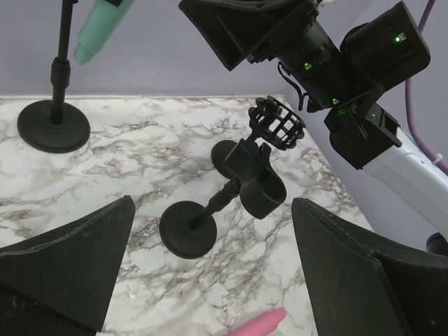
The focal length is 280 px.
With respect to the camera, is the pink mic located at (264, 323) moved farther or closer when it's brought to the mint-green microphone located at (108, 13)?
a. closer
b. farther
Answer: a
Which is true of the stand located at (52, 126) compared with the mint-green microphone located at (108, 13): it is farther from the camera, or it is closer to the camera?
a. farther
b. closer
Answer: a
To bring the pink mic located at (264, 323) to the stand located at (52, 126), is the motion to the right or to the left in the image?
a. left
b. right
Answer: a
Alignment check: must the mint-green microphone located at (108, 13) move left or right in the picture to be in line with the fixed gripper?
a. left
b. right
Answer: b
To get to the pink mic located at (264, 323), does the mint-green microphone located at (108, 13) need to travel up or down in the frame?
a. up
b. down
Answer: b
